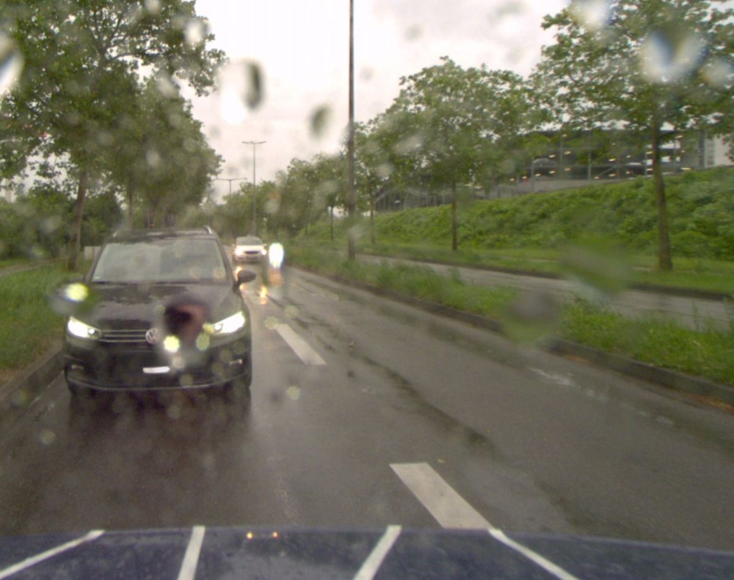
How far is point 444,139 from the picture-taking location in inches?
1477

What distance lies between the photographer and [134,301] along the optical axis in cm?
526

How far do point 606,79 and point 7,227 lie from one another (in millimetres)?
28717

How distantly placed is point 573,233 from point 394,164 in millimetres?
19928

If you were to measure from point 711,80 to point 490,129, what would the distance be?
15.5m

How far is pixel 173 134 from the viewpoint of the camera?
28454 millimetres

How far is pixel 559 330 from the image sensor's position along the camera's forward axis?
8558 millimetres

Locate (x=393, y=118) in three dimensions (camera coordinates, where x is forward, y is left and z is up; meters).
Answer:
(31.57, -1.07, 9.07)

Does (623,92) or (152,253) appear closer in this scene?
(152,253)

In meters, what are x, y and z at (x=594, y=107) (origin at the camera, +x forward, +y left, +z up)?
(23.53, -7.68, 6.65)

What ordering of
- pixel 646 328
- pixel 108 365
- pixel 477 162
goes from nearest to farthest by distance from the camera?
pixel 108 365
pixel 646 328
pixel 477 162

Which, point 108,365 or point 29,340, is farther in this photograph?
point 29,340

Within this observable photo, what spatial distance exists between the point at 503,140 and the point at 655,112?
16.1 m

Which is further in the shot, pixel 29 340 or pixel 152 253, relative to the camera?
pixel 29 340

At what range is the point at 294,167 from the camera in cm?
7567

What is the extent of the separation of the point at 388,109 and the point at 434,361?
26473 mm

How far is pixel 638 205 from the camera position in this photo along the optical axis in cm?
4534

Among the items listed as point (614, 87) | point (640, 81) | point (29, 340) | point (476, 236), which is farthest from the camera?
point (476, 236)

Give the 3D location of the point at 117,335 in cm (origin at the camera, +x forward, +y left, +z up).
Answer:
(467, 215, -42)

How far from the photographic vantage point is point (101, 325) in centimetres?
467

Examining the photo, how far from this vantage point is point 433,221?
7832 centimetres

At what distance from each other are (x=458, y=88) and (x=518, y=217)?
26.7 m

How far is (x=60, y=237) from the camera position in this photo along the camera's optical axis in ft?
103
